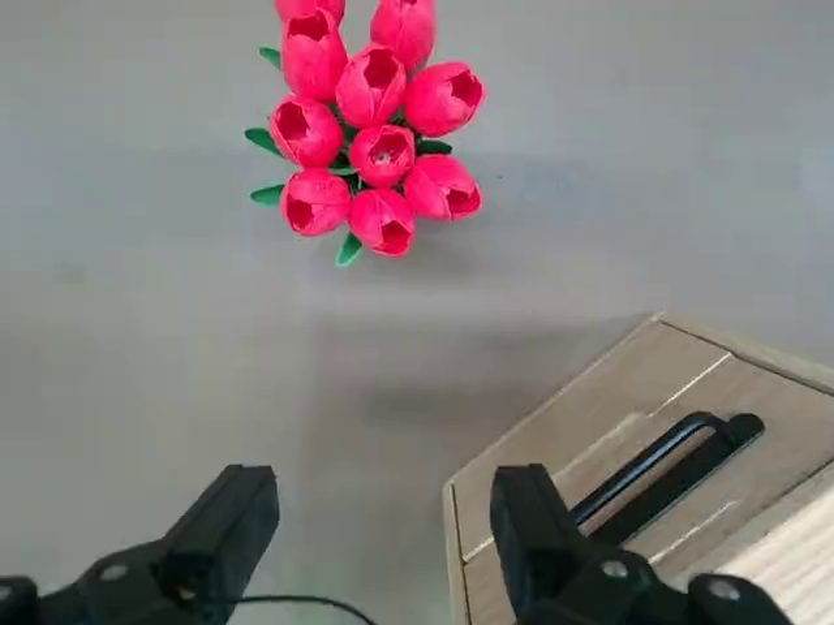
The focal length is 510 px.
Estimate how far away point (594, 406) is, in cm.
52.0
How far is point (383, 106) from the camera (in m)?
0.24
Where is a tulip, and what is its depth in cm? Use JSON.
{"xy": [372, 145], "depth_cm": 23.9}
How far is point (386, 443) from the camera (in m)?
0.62
